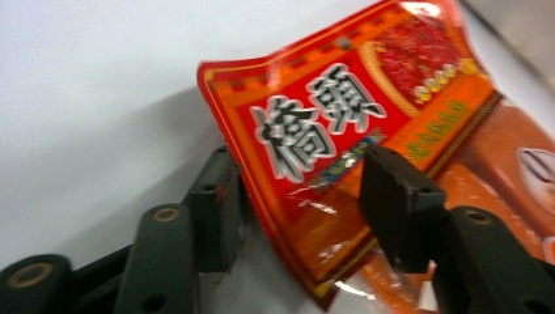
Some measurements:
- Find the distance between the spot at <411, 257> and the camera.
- I'd estimate 2.9 inches.
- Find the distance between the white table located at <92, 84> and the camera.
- I'd estimate 4.2 inches.
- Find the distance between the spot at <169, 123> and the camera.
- I'd estimate 4.4 inches.
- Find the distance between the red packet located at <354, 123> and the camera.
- I'd estimate 4.9 inches.
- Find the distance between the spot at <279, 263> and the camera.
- I'd estimate 4.0 inches.
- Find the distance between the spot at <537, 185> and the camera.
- I'd estimate 5.1 inches.
